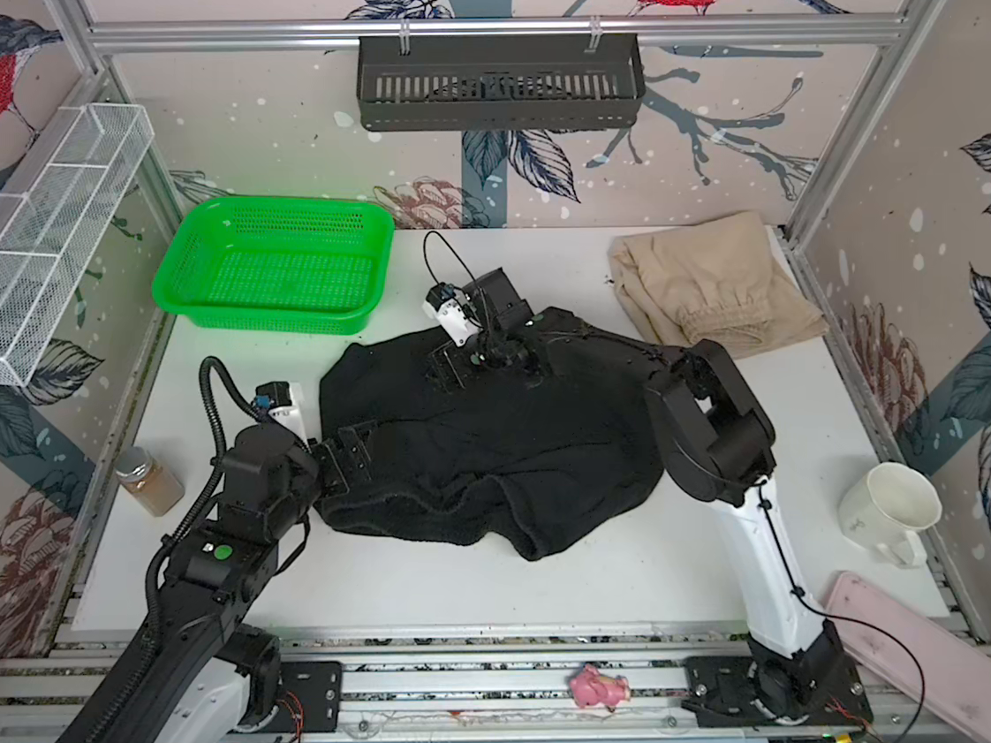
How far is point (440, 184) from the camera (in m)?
1.19
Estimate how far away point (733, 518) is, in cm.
60.0
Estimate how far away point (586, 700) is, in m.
0.73
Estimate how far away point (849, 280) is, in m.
1.10
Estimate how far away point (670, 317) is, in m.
1.08
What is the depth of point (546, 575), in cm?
84.2
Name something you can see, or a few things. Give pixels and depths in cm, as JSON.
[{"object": "pink toy figure", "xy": [590, 688], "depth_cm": 72.4}, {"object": "aluminium base rail", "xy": [583, 708], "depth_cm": 73.8}, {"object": "pink cloth", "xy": [960, 693], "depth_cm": 71.3}, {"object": "white mug", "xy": [882, 511], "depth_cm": 78.0}]
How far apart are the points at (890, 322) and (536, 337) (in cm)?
62.8
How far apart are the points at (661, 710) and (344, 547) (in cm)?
43.0
